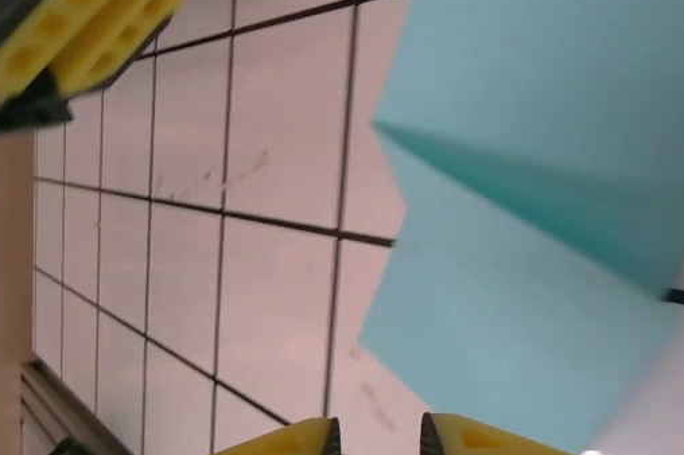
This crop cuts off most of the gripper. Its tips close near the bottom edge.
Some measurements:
the paper seen at (586,147) distance (gripper tips) (inches) = 4.4
